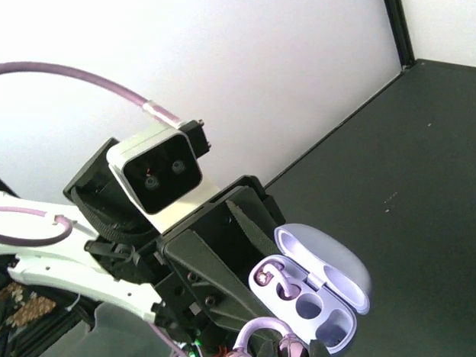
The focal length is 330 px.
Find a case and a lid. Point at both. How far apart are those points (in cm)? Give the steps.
Case: at (317, 313), depth: about 16.4 cm
Lid: at (293, 234), depth: about 16.7 cm
Offset across the image: about 4.1 cm
Depth offset = 16.7 - 16.4 = 0.3 cm
Straight-line distance = sqrt(offset across the image^2 + depth offset^2) = sqrt(4.1^2 + 0.3^2) = 4.1 cm
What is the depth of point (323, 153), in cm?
77.6
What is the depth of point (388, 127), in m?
0.73
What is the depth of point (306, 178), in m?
0.74
